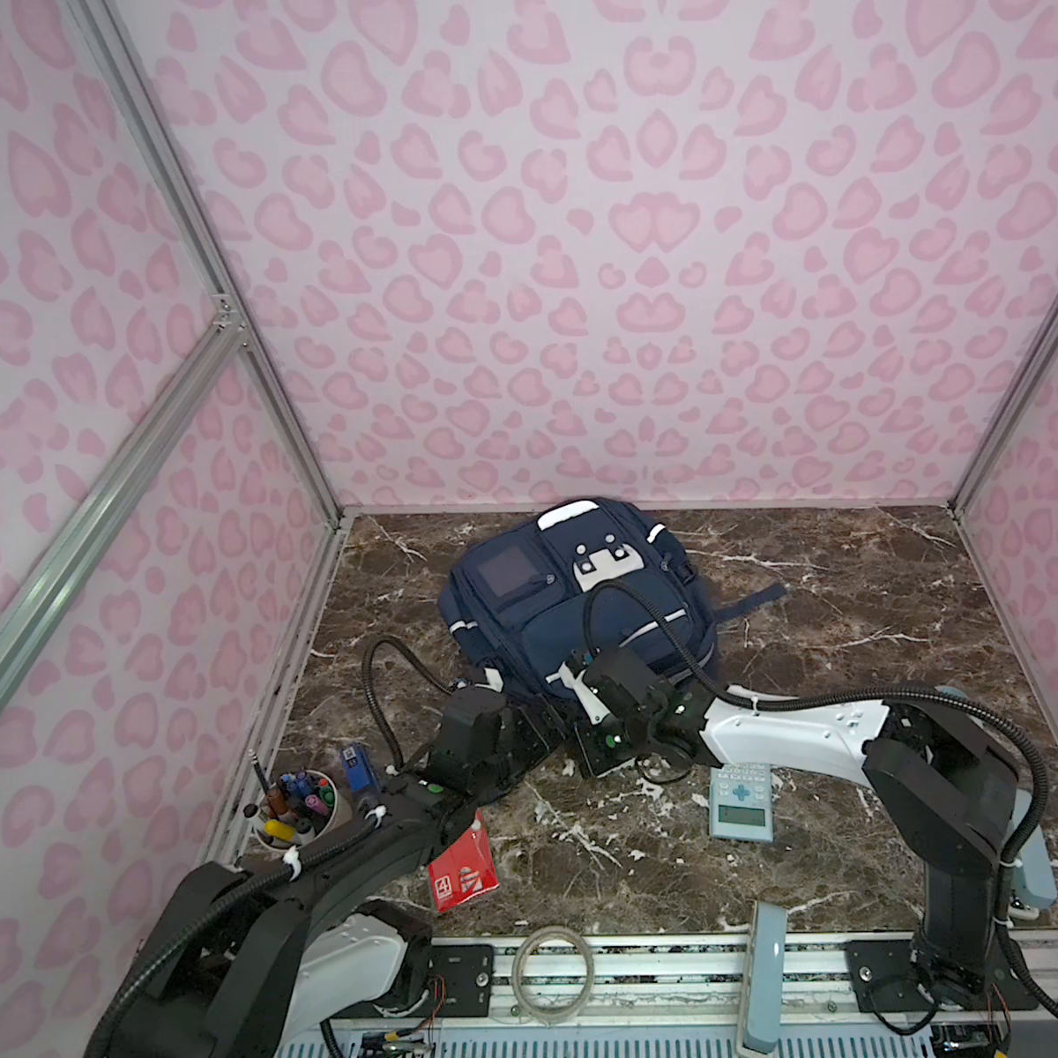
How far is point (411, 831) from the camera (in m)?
0.589
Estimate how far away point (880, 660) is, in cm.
102.3
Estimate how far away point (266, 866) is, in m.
0.477
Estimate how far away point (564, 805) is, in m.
0.884
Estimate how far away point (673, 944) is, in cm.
78.0
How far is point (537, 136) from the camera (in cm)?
81.3
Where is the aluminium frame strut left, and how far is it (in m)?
(55, 568), 0.639 m
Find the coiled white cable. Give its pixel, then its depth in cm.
(562, 932), 76.6 cm
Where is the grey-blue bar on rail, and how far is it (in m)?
(771, 920), 0.756 m
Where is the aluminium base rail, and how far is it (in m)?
(637, 978), 0.762 m
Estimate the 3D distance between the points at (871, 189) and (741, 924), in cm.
93.9
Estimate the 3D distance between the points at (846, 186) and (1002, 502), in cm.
62.1
